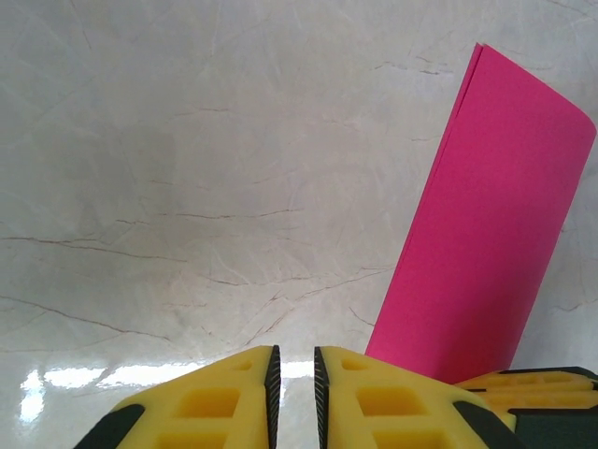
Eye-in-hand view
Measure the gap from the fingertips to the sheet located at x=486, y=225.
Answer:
5.1in.
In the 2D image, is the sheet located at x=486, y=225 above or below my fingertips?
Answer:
Above.
